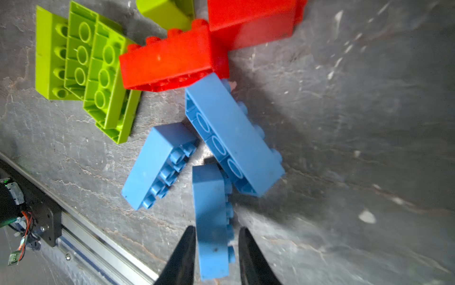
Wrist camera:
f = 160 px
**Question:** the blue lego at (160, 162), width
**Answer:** about 3.5 centimeters

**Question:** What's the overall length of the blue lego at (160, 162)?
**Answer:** about 7.0 centimeters

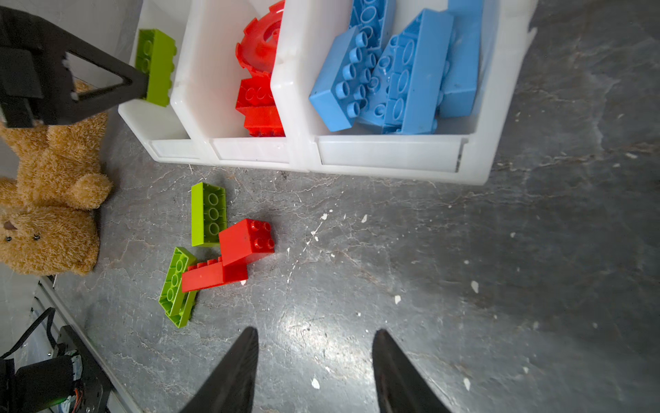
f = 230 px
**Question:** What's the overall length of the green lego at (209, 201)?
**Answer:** about 6.5 centimeters

